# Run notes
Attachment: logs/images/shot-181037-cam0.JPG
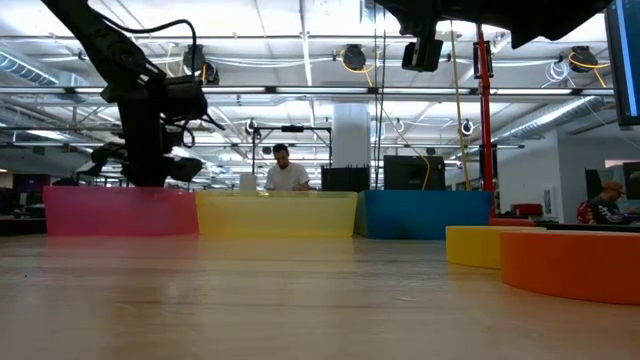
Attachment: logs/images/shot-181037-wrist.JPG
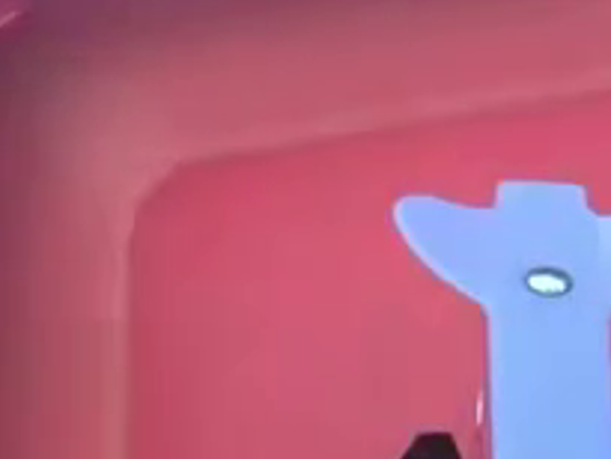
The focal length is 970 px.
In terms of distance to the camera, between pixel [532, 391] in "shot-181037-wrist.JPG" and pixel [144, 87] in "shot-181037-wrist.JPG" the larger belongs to pixel [144, 87] in "shot-181037-wrist.JPG".
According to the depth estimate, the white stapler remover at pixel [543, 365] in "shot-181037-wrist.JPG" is 8.6 centimetres from the camera.
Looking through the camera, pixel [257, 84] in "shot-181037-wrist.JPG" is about 18.2 centimetres away.
